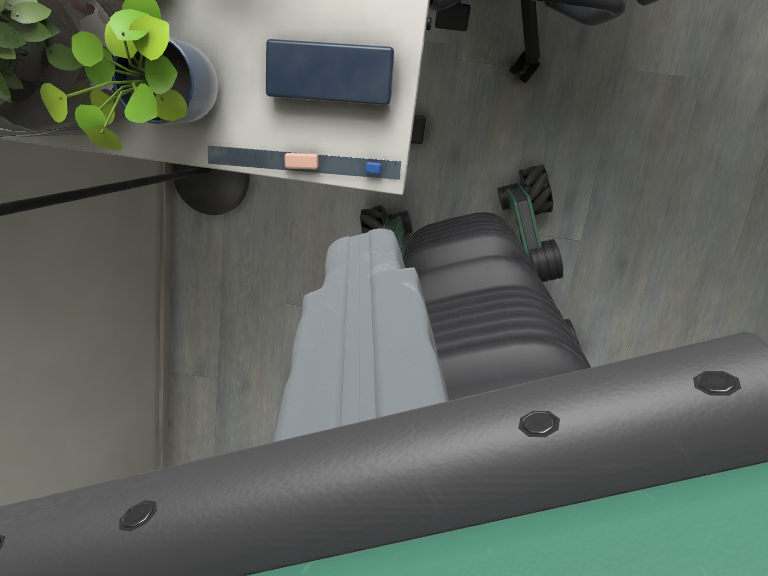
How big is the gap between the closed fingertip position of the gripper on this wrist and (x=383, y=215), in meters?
1.275

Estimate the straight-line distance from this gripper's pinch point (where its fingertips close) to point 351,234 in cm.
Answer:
138.3

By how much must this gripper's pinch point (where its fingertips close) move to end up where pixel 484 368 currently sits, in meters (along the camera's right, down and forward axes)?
(0.125, 0.103, 0.503)

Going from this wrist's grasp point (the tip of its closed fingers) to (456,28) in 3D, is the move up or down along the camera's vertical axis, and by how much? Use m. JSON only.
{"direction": "up", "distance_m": 0.461}

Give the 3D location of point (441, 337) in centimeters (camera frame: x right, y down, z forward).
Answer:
(7.6, 6.6, 76.2)

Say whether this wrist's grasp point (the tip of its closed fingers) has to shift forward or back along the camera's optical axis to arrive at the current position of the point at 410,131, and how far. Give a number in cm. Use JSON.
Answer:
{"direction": "forward", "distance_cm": 54.8}

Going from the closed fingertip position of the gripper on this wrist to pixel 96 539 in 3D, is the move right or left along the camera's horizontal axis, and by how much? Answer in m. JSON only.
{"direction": "left", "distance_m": 0.030}

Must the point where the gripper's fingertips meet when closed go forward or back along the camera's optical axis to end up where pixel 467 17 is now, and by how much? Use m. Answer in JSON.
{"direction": "forward", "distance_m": 0.840}

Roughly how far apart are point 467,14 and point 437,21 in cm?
5.4

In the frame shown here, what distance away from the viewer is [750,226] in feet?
4.725

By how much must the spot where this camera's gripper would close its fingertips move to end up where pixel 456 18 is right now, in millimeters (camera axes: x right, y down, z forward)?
(135, -476, 842)

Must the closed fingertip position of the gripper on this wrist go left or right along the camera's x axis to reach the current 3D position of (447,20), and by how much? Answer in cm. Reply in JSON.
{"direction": "right", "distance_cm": 11.9}

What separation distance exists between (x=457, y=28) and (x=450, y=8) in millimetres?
36

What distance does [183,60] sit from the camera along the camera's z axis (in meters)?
0.675

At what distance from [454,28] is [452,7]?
0.035m

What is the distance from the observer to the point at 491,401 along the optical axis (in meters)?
0.073

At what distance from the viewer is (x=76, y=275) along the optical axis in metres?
1.226

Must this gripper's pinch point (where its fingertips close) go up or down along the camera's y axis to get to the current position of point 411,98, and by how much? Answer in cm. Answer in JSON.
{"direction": "up", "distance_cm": 23.2}

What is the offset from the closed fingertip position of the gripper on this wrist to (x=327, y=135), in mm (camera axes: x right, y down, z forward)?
(-69, -192, 560)

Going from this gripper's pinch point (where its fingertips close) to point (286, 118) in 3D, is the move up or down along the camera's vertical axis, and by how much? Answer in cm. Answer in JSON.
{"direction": "up", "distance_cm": 21.4}
